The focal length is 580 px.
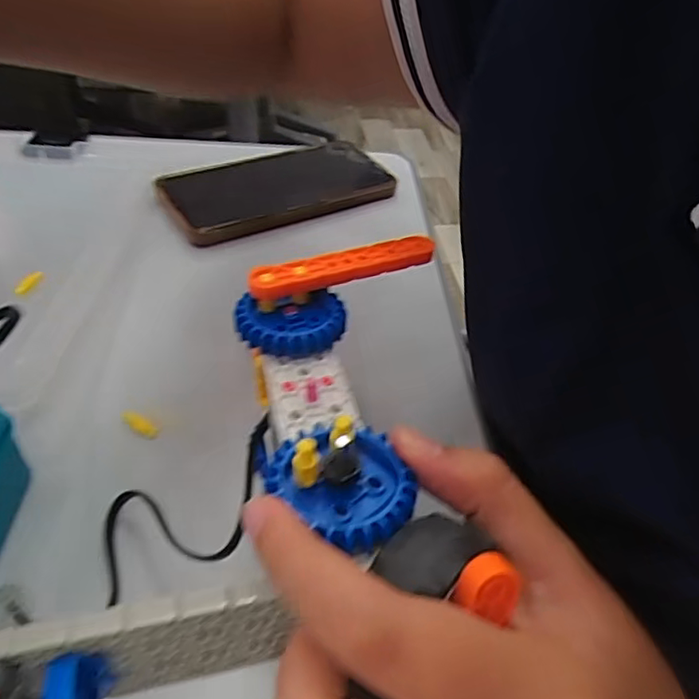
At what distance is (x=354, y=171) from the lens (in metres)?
0.425

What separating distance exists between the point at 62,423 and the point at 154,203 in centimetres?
18.3

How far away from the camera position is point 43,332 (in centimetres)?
27.7

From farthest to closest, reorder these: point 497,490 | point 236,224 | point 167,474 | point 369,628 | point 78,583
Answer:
point 236,224
point 167,474
point 78,583
point 497,490
point 369,628

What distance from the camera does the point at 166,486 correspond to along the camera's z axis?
23.7 centimetres

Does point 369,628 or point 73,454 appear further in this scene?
point 73,454

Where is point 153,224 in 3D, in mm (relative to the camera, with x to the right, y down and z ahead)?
(-127, -81, 378)

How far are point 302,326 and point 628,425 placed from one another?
0.125m

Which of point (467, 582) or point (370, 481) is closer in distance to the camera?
point (467, 582)

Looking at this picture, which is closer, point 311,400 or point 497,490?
point 497,490

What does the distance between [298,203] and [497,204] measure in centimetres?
22.9

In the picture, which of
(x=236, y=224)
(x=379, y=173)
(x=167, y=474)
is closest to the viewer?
(x=167, y=474)

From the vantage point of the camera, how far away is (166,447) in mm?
255

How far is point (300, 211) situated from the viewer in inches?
15.33

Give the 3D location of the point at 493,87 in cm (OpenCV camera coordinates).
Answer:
(4.6, -8.3, 18.4)

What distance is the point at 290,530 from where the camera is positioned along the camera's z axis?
0.134 m

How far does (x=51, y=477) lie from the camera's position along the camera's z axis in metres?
0.242

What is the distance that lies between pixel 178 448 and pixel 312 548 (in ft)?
0.470

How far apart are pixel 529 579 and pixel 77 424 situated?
0.198 metres

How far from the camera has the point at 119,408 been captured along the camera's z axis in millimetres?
266

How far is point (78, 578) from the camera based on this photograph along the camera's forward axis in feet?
0.685

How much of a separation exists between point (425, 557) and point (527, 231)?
0.133m

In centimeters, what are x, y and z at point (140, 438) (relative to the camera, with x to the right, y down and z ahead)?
(-9.3, 3.9, 25.9)
